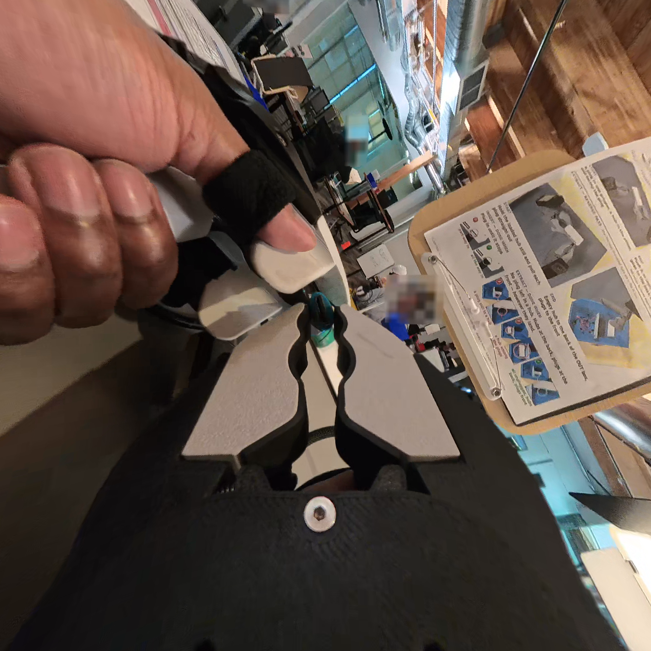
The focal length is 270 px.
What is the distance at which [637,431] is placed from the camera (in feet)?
10.153

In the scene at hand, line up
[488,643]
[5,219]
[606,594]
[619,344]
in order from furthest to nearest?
[606,594] → [619,344] → [5,219] → [488,643]

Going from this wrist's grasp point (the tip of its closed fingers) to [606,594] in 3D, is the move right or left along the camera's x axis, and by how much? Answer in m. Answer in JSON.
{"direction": "right", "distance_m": 0.387}

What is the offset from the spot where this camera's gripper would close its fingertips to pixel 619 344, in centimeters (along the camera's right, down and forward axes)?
(36.7, 3.2, 19.6)

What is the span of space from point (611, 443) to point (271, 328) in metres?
6.357

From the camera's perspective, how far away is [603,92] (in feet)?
7.686

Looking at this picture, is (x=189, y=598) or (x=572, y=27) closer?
(x=189, y=598)

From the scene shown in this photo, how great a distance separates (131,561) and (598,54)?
4052 millimetres

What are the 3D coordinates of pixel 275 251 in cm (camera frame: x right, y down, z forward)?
(-2.1, -3.1, 11.5)

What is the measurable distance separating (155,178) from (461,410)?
0.128m

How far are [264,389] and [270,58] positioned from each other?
3.213 metres

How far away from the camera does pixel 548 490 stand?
16.156 feet

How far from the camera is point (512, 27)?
132.99 inches

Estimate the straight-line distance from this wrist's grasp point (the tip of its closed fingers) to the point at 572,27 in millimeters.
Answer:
4050

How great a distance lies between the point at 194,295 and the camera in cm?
13.5

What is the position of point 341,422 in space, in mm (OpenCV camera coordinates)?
(4, 26, 72)

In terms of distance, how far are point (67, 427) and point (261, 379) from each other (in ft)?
0.273

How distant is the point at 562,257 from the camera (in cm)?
34.9

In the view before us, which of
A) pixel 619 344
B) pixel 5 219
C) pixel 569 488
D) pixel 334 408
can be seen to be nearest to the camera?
pixel 5 219

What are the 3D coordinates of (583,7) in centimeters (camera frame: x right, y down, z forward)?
(221.8, -273.2, 235.0)

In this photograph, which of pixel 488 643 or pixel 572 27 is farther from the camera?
pixel 572 27

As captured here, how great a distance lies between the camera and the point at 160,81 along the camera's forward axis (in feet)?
0.241

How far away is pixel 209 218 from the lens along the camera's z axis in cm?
12.3

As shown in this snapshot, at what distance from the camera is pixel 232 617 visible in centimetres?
3.9

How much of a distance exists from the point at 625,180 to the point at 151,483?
0.580 m

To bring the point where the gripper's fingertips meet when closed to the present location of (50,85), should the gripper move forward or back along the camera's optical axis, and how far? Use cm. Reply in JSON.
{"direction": "back", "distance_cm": 8.3}
